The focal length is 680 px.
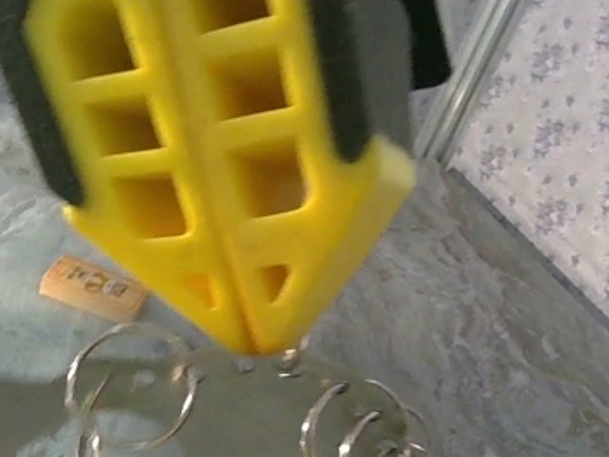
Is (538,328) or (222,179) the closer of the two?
(222,179)

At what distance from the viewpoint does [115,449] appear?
0.341 meters

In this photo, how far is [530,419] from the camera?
0.476 meters

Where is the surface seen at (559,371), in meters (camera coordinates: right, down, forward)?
(0.212, 0.118, 0.544)

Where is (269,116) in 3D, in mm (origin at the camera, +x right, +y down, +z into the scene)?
(-5, -14, 90)

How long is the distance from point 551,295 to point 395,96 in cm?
60.4

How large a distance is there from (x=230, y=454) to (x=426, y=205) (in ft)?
1.439

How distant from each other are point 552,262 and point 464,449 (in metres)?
0.367

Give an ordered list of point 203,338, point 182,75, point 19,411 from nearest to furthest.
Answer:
point 182,75, point 19,411, point 203,338

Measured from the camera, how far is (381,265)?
59.2 centimetres

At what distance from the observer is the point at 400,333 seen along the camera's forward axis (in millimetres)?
514

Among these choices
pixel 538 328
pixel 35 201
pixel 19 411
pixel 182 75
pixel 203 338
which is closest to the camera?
pixel 182 75

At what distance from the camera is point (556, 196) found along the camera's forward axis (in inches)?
29.17

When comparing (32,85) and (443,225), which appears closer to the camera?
(32,85)

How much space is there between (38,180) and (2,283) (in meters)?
0.128

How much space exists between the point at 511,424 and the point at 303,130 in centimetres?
43.0

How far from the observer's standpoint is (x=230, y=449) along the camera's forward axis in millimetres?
358

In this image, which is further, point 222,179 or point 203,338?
point 203,338

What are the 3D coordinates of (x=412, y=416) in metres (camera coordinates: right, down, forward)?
(0.072, 0.125, 0.438)

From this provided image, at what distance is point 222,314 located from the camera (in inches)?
4.06

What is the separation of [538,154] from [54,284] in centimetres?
55.7

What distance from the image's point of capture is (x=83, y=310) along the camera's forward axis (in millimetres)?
421

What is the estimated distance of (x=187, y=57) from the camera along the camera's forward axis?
8.9 centimetres
